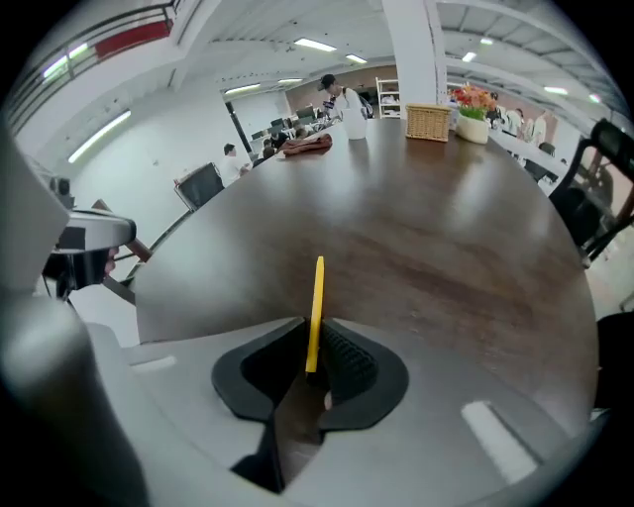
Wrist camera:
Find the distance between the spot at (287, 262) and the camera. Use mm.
137 mm
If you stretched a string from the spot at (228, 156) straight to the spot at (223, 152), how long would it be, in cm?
90.1 cm
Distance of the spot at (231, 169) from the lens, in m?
2.182 m
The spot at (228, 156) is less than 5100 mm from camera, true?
Yes
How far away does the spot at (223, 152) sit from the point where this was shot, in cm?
260.3 cm
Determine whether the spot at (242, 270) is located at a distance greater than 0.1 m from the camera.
Yes
